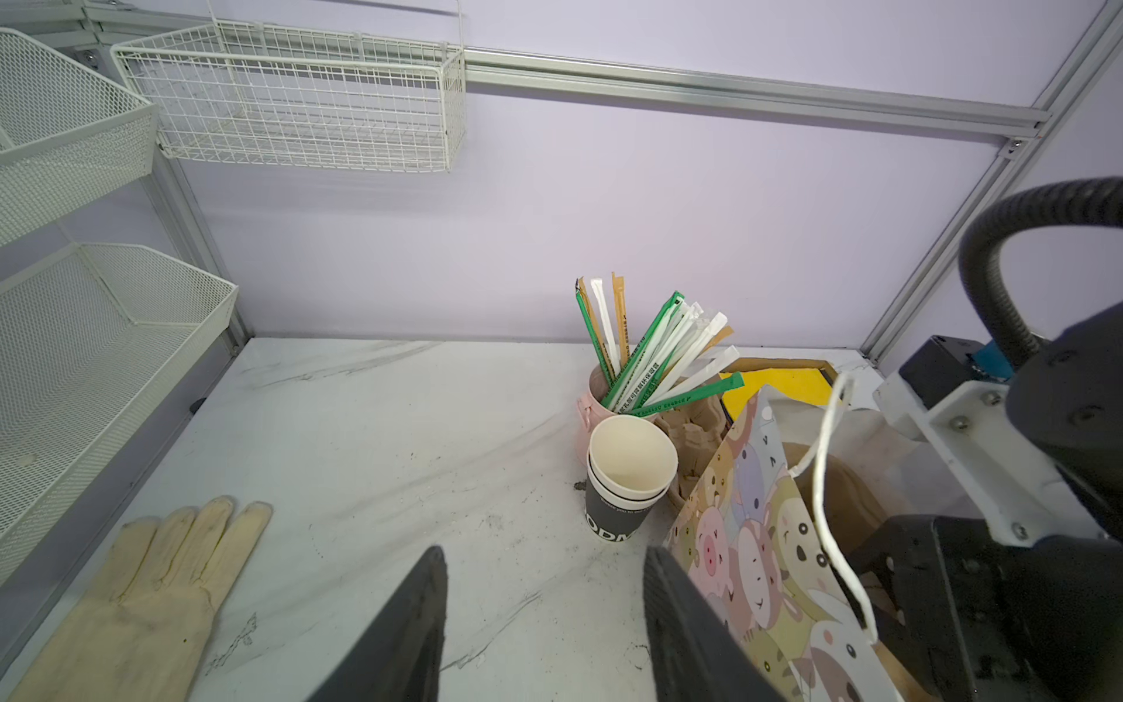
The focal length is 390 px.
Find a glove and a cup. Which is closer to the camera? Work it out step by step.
Glove: pixel (123, 651), depth ≈ 34.1 cm
Cup: pixel (629, 459), depth ≈ 44.5 cm
Comparison: 34.1 < 44.5
Closer: glove
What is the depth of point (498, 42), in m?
0.47
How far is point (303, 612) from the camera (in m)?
0.38
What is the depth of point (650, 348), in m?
0.48
